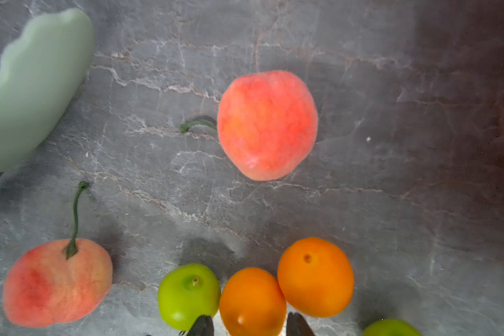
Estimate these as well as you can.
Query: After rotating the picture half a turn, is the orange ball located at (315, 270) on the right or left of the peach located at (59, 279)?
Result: left
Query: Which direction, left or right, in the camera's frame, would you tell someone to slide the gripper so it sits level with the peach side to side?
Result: left
